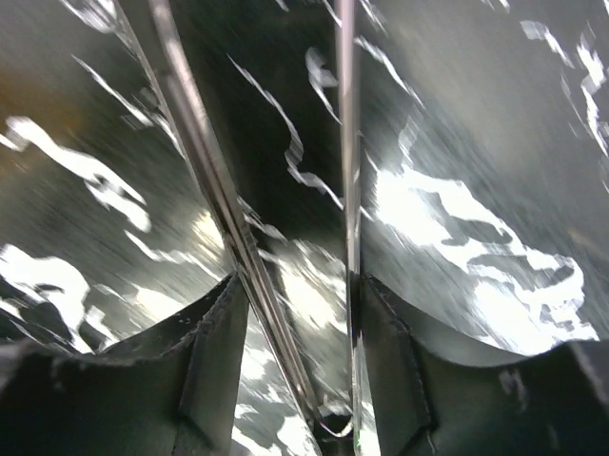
the point at x=300, y=257 vs the point at x=315, y=45 nearer ... The point at x=315, y=45
the point at x=296, y=331 range from camera ... 0.16 metres
dist the point at x=315, y=45 to the point at x=296, y=331 ... 0.11 metres
the point at x=73, y=383 depth value ... 0.04 metres
the point at x=364, y=375 distance from viewpoint ... 0.18 metres
range the point at x=9, y=249 to the point at x=300, y=257 ... 0.11 metres
